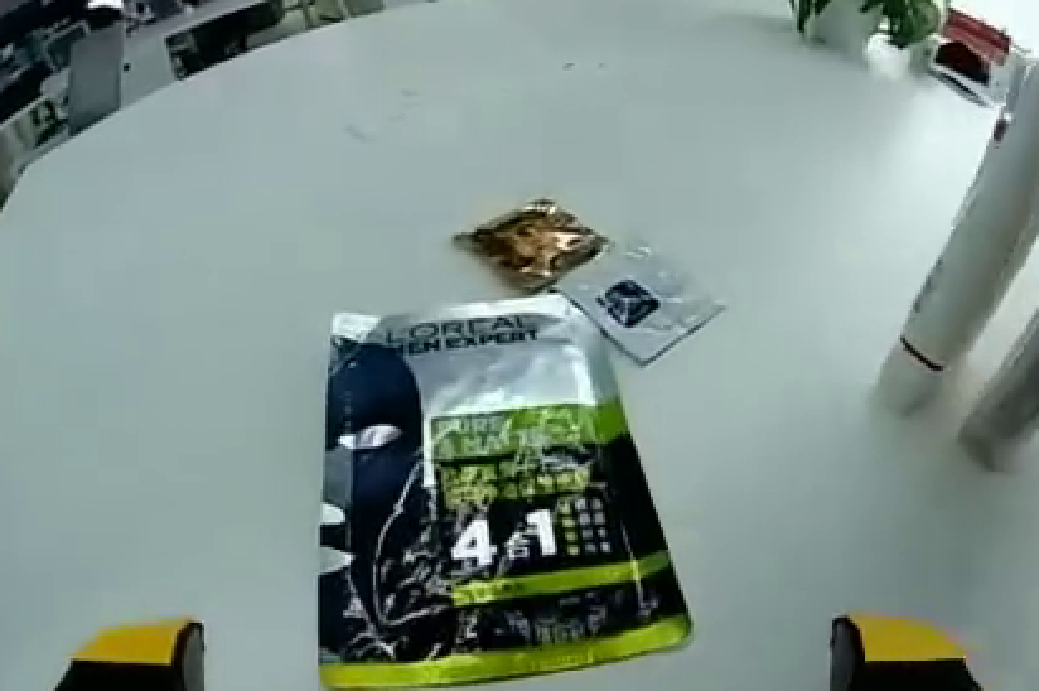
the sachet aperture needed:
12 centimeters
sensor-to-sachet distance:
18 centimeters
